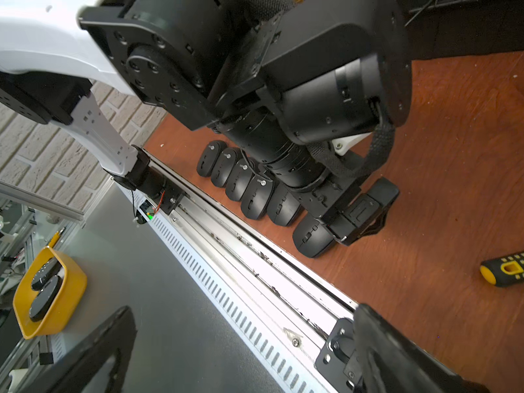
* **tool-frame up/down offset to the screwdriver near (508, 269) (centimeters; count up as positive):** -8
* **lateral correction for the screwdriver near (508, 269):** right
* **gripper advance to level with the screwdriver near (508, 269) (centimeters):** 11
